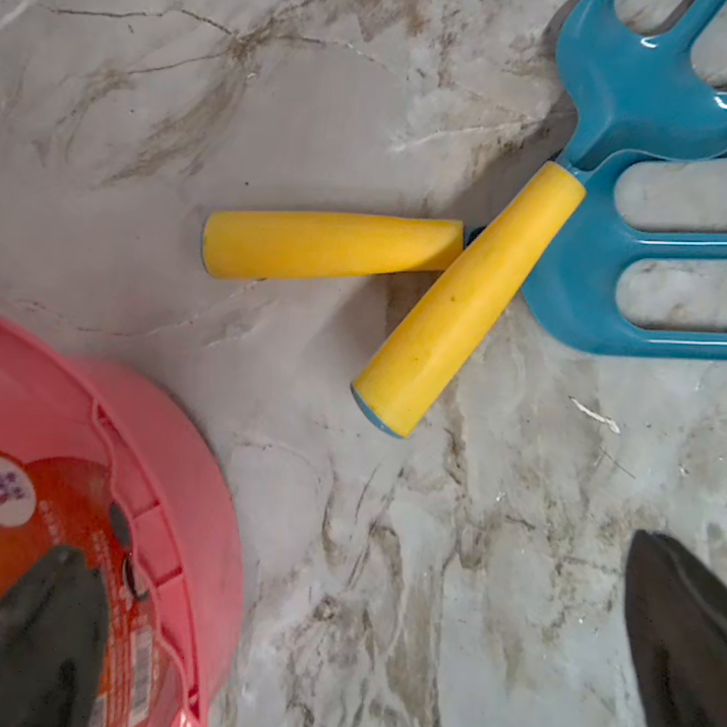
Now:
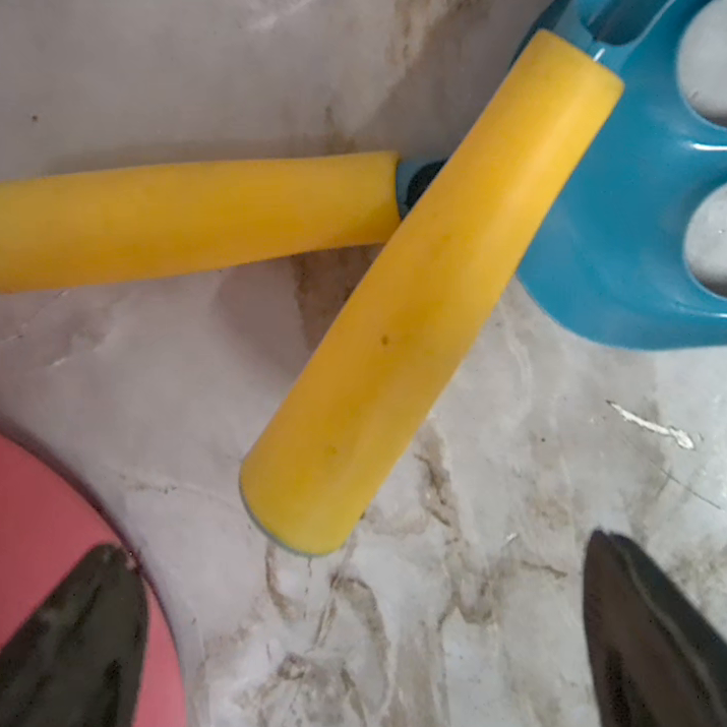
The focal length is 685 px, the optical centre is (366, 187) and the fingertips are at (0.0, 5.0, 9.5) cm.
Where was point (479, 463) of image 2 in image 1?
[485, 436]
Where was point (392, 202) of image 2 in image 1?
[458, 244]
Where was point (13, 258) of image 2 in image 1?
[231, 252]
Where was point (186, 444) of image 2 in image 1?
[288, 412]
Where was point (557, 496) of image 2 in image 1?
[534, 465]
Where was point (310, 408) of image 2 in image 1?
[405, 335]
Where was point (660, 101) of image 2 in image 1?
[606, 210]
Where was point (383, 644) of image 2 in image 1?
[400, 586]
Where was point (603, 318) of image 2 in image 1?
[572, 334]
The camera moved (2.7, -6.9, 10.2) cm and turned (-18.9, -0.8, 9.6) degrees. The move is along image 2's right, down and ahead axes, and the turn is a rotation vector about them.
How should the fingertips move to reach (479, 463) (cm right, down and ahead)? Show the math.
In image 1: (485, 436)
Lens distortion: small
With the camera's turn undone = (485, 436) rotated by (18.9, 0.8, -9.6) degrees = (507, 179)
Parallax in y = 179 - 463 = -284 px
Pixels from centre = 179 - 187 = -8 px
Depth = (focal length × move down - pixels from centre × move ahead) / parallax = (685 × (-6.9) - (-8) × 10.2) / (-284) = (-4726.5 - (-81.6)) / (-284) = -4644.9 / (-284) = 16.4 cm
Right of the camera ≈ 2.7 cm
Down from the camera ≈ 6.2 cm
From the fingertips = (right, down, depth) - fingertips = (2.7, 6.2, 16.4) - (0.0, 5.0, 9.5) = (2.7, 1.2, 6.9) cm
Between the fingers? no
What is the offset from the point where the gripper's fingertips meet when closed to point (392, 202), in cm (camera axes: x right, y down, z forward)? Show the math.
In image 1: (458, 244)
Lens distortion: small
With the camera's turn undone = (458, 244) rotated by (18.9, 0.8, -9.6) degrees = (460, -3)
Parallax in y = -3 - 202 = -205 px
Pixels from centre = -3 - 187 = -190 px
Depth = (focal length × move down - pixels from centre × move ahead) / parallax = (685 × (-6.9) - (-190) × 10.2) / (-205) = (-4726.5 - (-1938)) / (-205) = -2788.5 / (-205) = 13.6 cm
Right of the camera = (x - centre x) × depth / focal length = (392 - 366) × 13.6 / 685 = 0.5 cm
Down from the camera = (y - centre y) × depth / focal length = (202 - 187) × 13.6 / 685 = 0.3 cm
From the fingertips = (right, down, depth) - fingertips = (0.5, 0.3, 13.6) - (0.0, 5.0, 9.5) = (0.5, -4.7, 4.1) cm
Between the fingers? no
